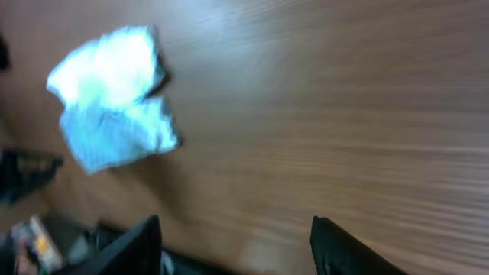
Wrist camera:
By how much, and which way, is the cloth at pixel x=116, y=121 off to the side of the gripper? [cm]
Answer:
19.5 centimetres left
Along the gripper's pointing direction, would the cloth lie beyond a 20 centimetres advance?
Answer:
yes
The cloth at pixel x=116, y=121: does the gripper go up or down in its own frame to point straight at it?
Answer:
down
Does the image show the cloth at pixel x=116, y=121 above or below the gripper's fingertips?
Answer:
above
